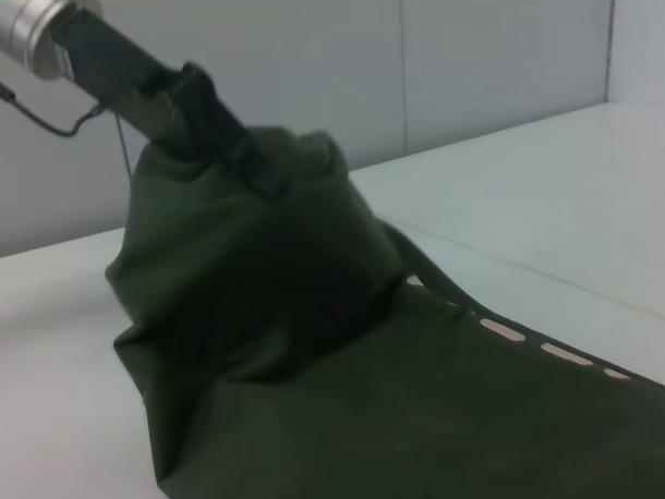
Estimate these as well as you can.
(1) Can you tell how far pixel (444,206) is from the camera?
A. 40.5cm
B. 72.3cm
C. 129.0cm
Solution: B.
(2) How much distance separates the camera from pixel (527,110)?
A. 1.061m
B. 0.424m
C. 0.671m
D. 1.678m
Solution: A.
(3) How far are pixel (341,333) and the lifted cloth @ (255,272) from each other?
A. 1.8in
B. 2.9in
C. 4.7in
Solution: B.
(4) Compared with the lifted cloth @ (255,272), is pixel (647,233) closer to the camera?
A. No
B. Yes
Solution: A.
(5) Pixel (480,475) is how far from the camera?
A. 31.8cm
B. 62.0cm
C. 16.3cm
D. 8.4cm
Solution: A.
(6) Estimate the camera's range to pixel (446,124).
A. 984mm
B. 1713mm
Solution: A.
